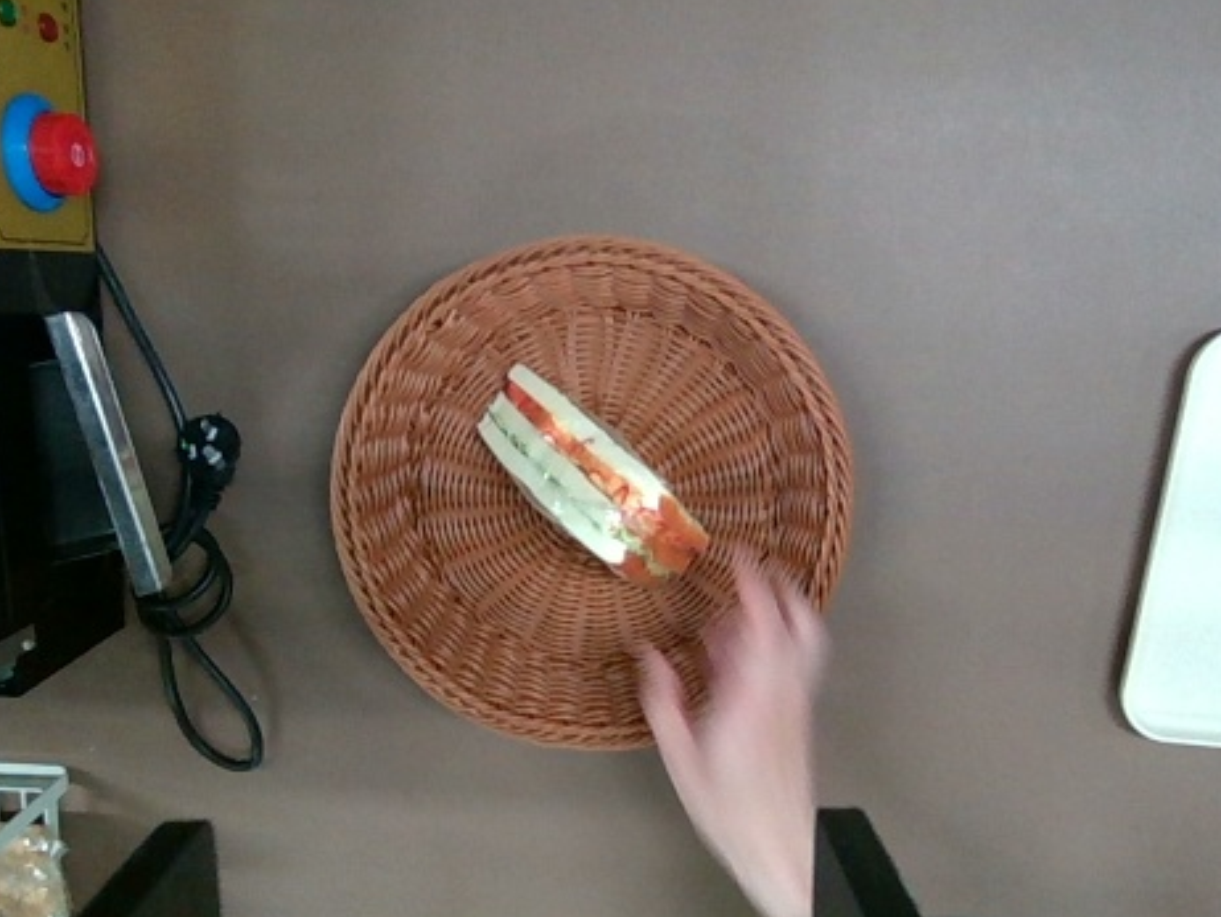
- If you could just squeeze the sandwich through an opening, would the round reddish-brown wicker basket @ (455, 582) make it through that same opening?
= no
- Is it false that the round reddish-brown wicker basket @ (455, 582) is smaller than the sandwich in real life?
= yes
